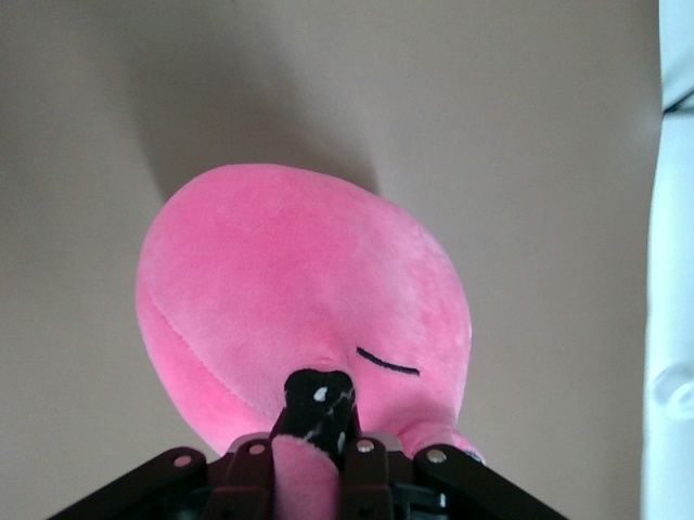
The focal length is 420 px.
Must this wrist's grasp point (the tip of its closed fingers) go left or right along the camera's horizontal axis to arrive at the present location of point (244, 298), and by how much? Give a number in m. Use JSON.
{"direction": "left", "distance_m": 0.034}

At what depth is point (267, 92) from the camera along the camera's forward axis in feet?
1.102

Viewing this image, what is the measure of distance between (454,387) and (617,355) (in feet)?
1.284

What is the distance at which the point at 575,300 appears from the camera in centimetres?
44.0

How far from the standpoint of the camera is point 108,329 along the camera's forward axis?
1.251ft

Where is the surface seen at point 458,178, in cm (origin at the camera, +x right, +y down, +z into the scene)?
(9.8, -7.6, 38.0)

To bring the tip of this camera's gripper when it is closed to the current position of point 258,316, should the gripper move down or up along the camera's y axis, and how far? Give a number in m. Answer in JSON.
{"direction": "up", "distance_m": 0.037}

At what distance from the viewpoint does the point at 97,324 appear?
378 millimetres

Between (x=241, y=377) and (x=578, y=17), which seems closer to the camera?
(x=241, y=377)

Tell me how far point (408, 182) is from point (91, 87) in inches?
10.38

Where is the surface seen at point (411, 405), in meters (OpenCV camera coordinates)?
(0.025, 0.059, 0.172)

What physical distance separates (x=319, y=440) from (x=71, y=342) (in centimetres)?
36.3

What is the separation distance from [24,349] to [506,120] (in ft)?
1.573

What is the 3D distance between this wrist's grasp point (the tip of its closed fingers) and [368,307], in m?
0.047

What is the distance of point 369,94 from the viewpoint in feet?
1.138

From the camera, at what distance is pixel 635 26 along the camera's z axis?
0.358 metres

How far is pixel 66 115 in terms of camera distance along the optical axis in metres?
0.321

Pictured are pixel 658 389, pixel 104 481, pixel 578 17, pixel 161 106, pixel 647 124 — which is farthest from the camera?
pixel 658 389

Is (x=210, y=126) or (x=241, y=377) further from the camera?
(x=210, y=126)

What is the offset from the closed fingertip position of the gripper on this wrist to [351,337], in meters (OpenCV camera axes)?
(0.012, -0.029, 0.008)

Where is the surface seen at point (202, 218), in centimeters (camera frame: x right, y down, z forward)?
(-7.2, -2.1, 20.4)

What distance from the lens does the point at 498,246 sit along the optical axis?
1.337 ft

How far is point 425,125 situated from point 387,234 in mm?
195

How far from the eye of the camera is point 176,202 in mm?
213

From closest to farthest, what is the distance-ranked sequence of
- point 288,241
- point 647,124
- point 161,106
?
point 288,241, point 161,106, point 647,124

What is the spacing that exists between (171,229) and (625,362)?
0.503 metres
